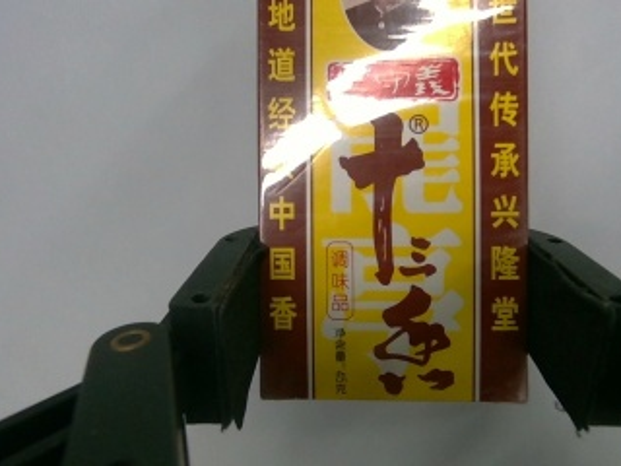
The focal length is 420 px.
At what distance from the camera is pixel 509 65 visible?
77 mm

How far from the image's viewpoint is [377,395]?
83 mm

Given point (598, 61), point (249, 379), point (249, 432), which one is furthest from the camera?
point (249, 432)

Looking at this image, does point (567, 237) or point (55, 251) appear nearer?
point (567, 237)

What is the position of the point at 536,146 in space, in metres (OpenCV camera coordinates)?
(0.063, -0.024, 0.112)

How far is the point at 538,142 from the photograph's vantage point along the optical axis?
0.367ft

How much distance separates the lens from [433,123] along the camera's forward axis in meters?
0.080

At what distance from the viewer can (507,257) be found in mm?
78

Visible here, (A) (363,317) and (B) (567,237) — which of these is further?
(B) (567,237)

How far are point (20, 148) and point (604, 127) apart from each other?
184 millimetres

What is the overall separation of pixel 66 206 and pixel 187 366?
0.347ft

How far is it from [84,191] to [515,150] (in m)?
0.133

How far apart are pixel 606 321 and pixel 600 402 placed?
14 mm

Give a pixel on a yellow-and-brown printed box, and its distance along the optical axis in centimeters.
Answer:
(392,195), 8.1 centimeters

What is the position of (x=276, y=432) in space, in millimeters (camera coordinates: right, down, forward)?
(-10, 60, 128)

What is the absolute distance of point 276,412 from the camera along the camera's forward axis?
128mm

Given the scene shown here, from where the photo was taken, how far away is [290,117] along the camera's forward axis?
0.084 meters

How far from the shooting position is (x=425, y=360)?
8.2 centimetres
